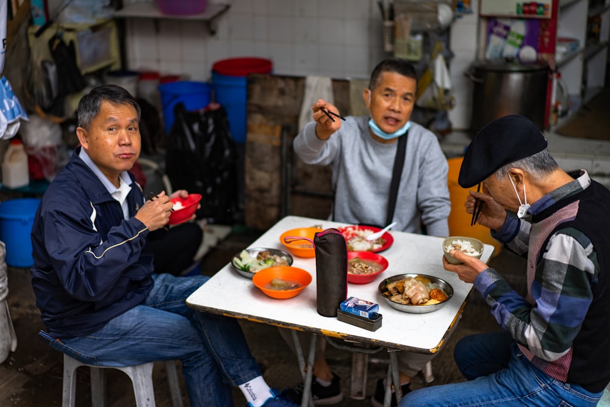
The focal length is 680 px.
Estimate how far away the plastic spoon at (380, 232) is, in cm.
303.5
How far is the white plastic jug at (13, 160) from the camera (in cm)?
517.2
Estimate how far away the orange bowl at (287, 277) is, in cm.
269.7
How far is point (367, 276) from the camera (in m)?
2.850
